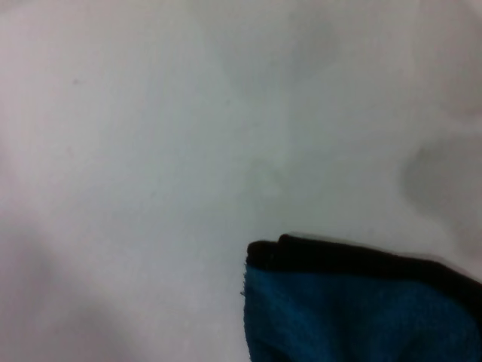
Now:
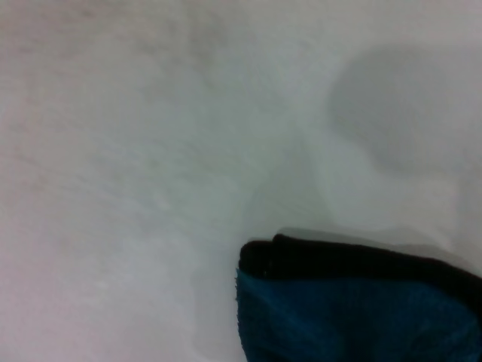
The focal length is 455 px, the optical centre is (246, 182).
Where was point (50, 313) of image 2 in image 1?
out of view
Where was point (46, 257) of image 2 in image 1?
out of view
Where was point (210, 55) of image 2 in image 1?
out of view
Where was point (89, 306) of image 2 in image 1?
out of view
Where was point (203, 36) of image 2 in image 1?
out of view
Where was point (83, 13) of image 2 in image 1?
out of view
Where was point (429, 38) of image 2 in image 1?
out of view
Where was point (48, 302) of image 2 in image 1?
out of view
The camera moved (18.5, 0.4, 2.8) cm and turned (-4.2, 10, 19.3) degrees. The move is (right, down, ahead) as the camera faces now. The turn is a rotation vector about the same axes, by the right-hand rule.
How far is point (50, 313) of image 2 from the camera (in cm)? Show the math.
In image 1: out of view, so can't triangulate
Depth by eye ≈ 18.9 cm
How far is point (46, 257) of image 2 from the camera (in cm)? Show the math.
In image 1: out of view, so can't triangulate
Depth by eye ≈ 18.9 cm
